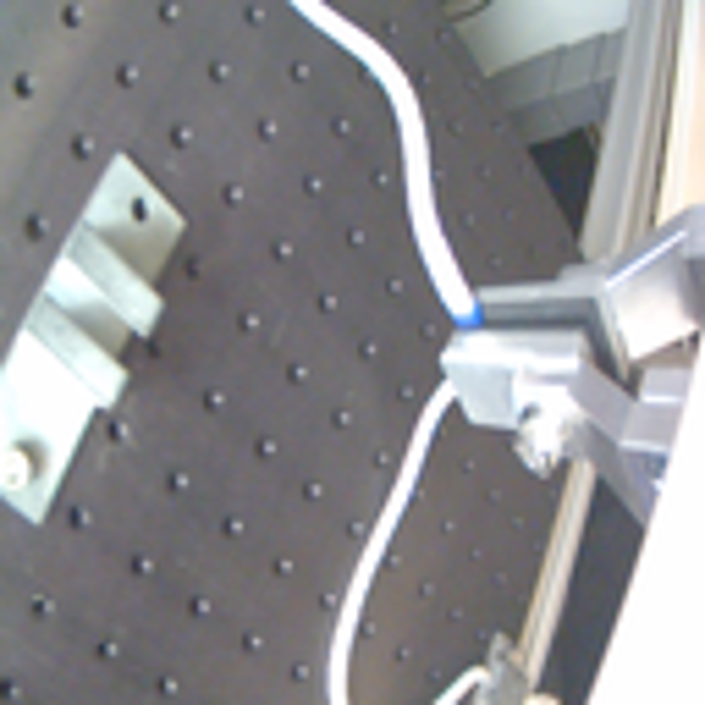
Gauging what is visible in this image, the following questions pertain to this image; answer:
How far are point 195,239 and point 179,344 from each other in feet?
0.092

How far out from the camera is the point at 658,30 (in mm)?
488

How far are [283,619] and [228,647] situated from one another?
2.4cm

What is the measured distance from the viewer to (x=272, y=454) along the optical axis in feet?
0.699

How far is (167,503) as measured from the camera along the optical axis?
18.8 cm

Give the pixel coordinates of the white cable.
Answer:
(393, 509)

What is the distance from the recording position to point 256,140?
0.687 ft

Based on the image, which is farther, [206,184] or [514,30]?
[514,30]

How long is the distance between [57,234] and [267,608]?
12.6 centimetres

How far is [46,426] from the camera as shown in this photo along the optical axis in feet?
0.530

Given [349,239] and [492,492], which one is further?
[492,492]

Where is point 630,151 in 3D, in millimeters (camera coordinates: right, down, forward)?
(241, -127, 443)

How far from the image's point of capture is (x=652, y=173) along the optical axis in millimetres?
455

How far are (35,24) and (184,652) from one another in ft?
0.553

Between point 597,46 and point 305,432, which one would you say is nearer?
point 305,432

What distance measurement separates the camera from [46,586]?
0.532 feet

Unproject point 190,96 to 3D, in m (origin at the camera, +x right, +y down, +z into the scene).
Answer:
(-0.056, -0.068, 0.193)

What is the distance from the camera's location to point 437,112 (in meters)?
0.267
